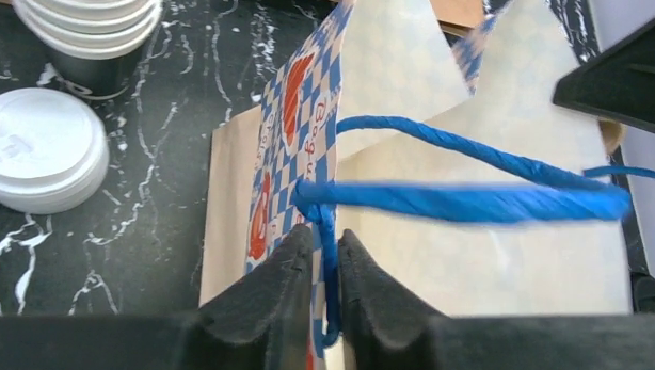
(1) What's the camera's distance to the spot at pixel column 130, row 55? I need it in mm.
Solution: The camera is 330 mm from the spot at pixel column 130, row 55.
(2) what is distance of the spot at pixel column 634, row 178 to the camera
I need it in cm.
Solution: It's 68.0 cm away.
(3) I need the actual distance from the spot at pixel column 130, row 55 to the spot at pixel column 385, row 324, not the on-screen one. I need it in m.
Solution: Just about 0.319 m.
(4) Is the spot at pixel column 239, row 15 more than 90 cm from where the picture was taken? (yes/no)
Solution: No
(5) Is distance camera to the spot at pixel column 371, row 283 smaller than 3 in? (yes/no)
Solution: No
